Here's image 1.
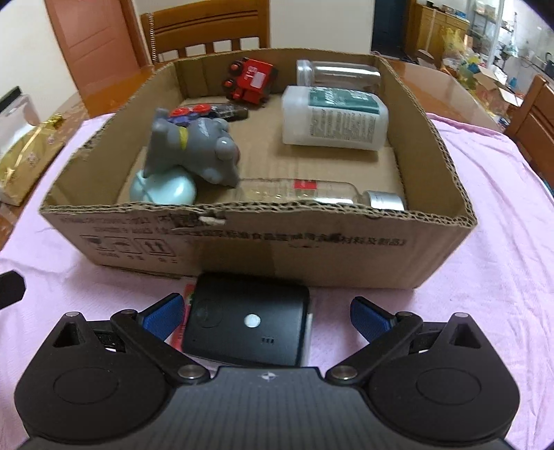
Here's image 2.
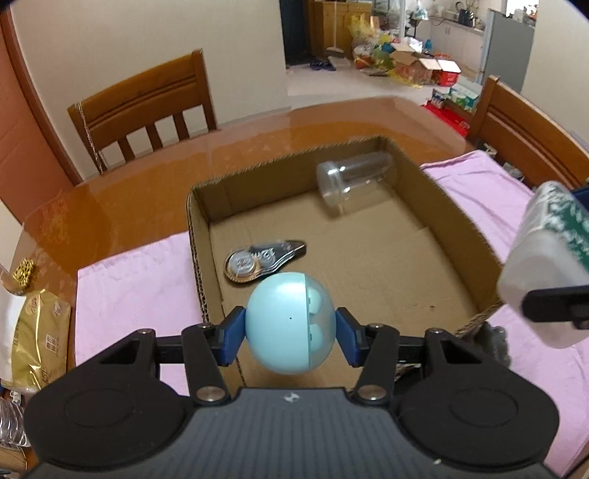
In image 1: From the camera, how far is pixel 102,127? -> Around 16.9 cm.
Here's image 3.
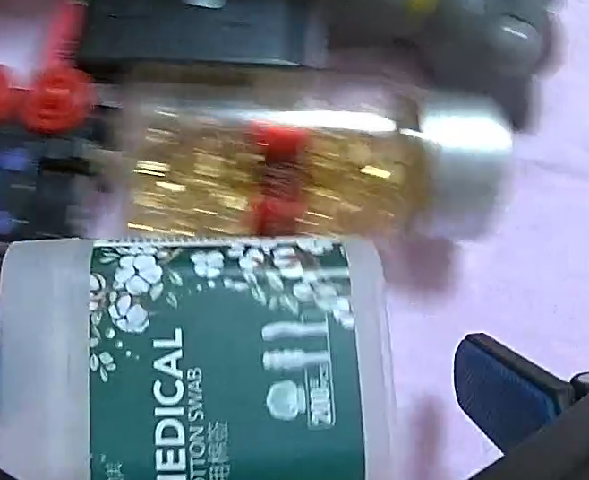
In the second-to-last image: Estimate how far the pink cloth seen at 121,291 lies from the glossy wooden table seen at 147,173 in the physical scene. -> Best guess: 23.7 cm.
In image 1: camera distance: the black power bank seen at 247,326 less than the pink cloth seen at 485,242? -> Yes
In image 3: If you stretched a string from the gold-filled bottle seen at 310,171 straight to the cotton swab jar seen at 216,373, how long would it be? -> It's about 5.4 cm.
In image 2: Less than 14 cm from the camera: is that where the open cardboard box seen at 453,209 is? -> No
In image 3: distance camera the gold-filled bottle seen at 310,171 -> I'd say 14.6 cm.
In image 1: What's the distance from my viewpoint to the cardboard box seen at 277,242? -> Estimated at 11.4 cm.
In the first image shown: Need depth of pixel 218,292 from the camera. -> It's about 14.4 cm away.
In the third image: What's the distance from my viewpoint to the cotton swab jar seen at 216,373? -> It's roughly 11.1 cm from the lens.
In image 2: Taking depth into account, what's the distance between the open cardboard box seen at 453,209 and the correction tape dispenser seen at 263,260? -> That's roughly 19.8 cm.
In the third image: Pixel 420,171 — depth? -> The depth is 15.0 cm.
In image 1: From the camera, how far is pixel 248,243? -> It's about 11.7 cm away.
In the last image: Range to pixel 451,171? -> The camera is 15.1 cm from pixel 451,171.
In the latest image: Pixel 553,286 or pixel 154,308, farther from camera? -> Farther: pixel 553,286
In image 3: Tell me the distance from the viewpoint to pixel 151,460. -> Pixel 151,460 sits about 10.5 cm away.
